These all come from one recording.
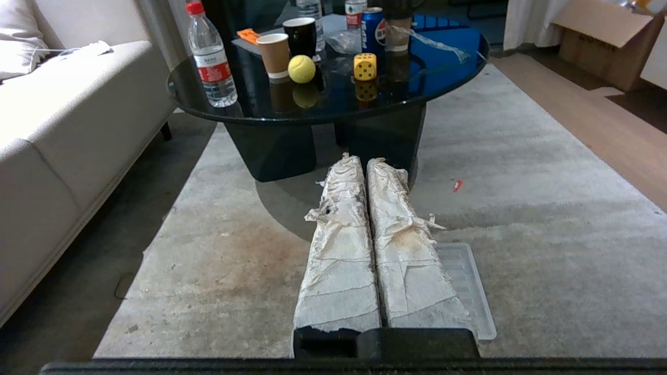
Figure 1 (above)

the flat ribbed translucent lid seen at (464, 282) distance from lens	83.1 cm
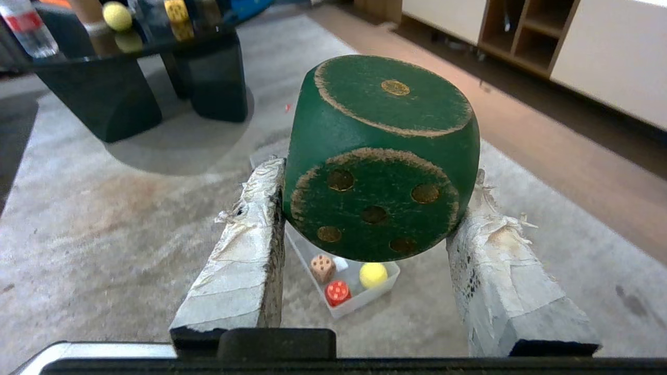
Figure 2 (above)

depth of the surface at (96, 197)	107.8 cm
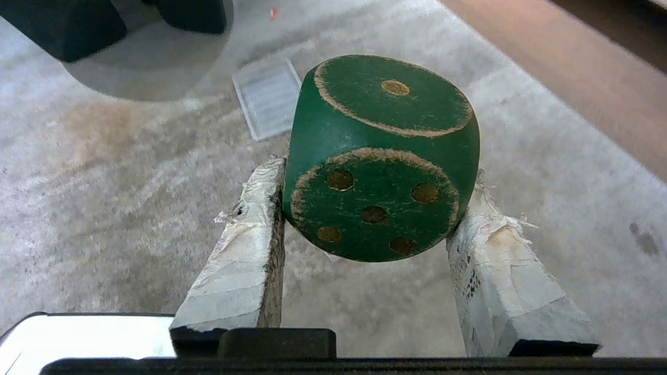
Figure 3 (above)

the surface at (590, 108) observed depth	89.1 cm
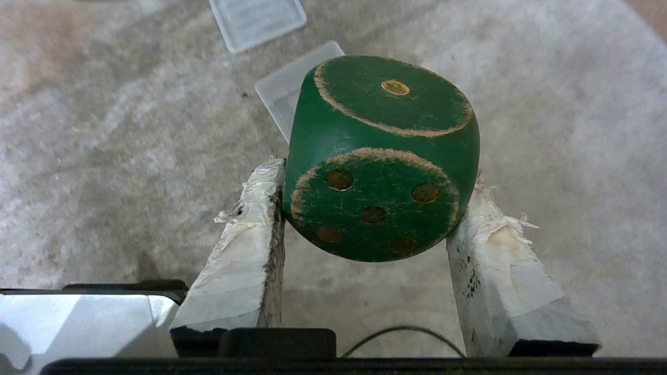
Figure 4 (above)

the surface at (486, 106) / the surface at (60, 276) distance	90.5 cm
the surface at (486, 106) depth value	67.3 cm
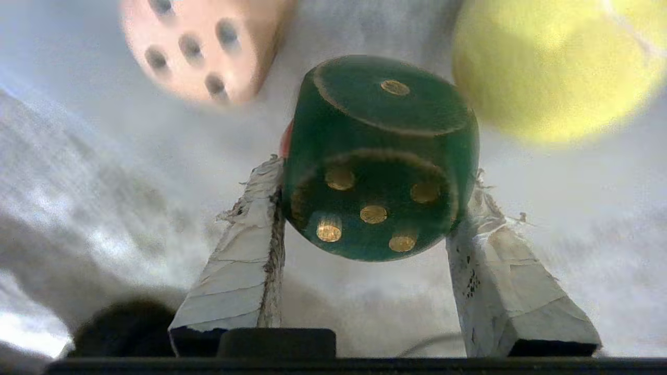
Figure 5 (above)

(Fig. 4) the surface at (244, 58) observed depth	72.8 cm
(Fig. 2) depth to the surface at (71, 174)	117.0 cm
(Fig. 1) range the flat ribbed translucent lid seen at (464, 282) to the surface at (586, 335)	25.9 cm
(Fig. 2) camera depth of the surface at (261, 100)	146.1 cm
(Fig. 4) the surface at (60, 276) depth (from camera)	65.2 cm
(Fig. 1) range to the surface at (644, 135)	125.3 cm
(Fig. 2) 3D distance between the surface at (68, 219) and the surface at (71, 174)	23.8 cm
